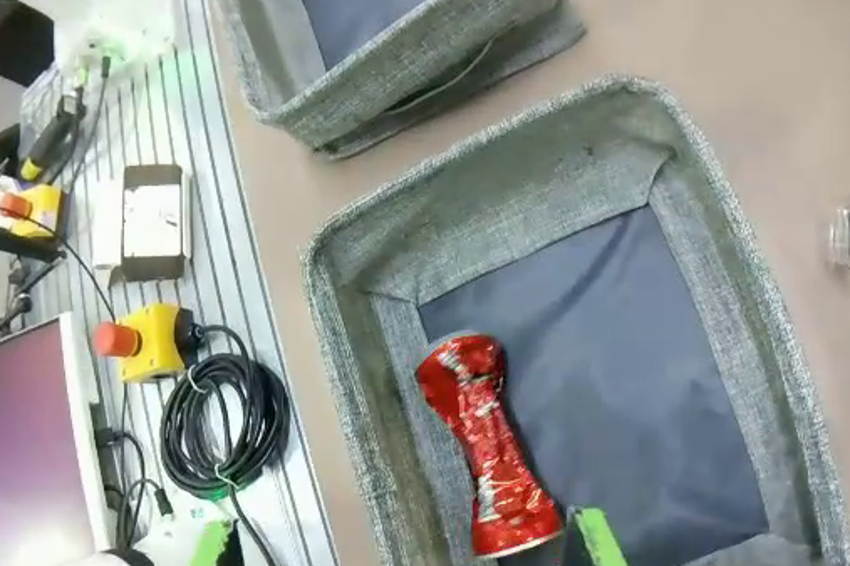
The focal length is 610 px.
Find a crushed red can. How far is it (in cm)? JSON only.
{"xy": [488, 466], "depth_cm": 32.0}
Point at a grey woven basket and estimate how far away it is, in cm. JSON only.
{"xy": [361, 362], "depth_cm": 34.9}
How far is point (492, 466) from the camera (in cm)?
31.9
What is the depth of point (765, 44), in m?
0.304
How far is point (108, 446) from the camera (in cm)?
70.0
